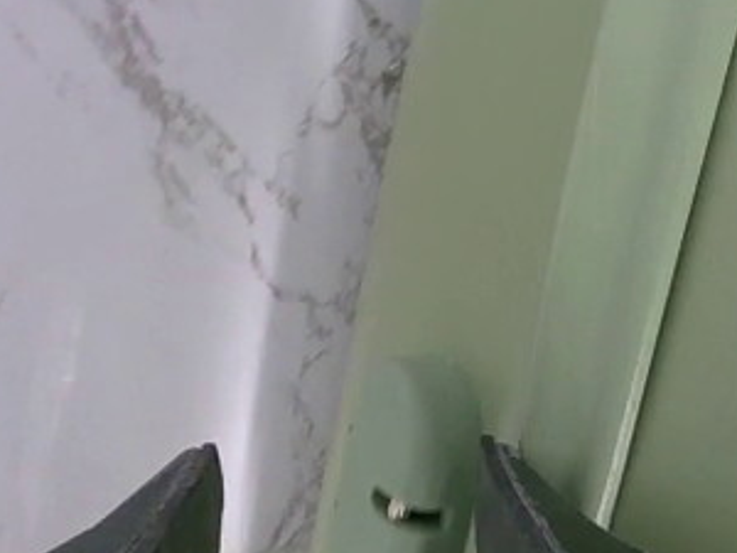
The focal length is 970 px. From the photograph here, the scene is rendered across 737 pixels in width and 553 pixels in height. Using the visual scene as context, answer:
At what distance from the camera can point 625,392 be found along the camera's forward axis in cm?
13.6

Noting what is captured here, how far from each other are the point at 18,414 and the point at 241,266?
2.48 inches

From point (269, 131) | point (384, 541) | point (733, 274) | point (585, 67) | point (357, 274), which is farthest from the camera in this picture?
point (357, 274)

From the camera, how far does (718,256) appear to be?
0.418 feet

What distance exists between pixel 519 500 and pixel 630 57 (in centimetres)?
6.1

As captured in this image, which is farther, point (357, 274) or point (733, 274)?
point (357, 274)

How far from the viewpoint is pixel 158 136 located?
8.64 inches

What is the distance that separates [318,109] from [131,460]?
9.8cm

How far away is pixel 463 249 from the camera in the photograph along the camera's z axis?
17.8cm

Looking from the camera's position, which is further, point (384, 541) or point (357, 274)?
point (357, 274)

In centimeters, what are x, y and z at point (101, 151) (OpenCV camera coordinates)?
(-5.9, -2.7, 21.4)

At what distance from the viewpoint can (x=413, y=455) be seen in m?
0.172

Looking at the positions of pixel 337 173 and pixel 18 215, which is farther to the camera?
pixel 337 173

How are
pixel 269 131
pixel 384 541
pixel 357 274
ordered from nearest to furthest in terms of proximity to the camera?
1. pixel 384 541
2. pixel 269 131
3. pixel 357 274

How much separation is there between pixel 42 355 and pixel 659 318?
0.468ft

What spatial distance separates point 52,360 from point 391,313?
80 millimetres

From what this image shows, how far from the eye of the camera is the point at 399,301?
0.199 meters

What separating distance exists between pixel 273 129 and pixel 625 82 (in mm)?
116

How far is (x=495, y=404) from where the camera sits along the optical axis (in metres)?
0.166

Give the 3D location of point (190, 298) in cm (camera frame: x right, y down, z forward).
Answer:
(-4.3, 0.6, 23.3)

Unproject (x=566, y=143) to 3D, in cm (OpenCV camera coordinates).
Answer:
(3.1, -2.1, 15.3)

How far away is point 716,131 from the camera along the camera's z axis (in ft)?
0.428

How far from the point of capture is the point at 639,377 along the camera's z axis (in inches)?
5.32
